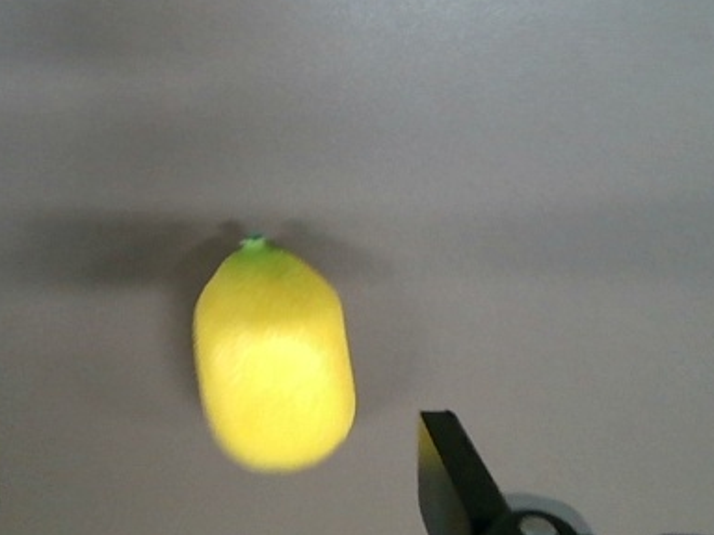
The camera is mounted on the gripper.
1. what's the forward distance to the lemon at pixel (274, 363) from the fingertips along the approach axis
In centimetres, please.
7.9 centimetres.
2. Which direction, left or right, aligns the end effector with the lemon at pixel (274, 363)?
Right, no doubt.
